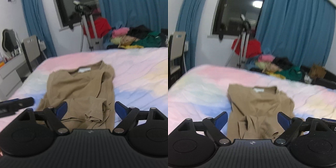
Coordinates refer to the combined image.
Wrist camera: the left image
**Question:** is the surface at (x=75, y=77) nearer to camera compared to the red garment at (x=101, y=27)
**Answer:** yes

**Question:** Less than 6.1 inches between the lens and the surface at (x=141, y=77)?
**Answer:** no

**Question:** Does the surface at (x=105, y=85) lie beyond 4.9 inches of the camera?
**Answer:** yes

